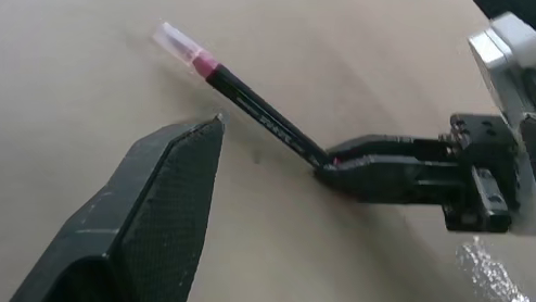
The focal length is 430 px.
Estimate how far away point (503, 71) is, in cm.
18.5
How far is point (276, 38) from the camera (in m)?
0.275
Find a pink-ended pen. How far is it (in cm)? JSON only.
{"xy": [180, 46], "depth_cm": 21.9}
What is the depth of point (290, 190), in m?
0.211
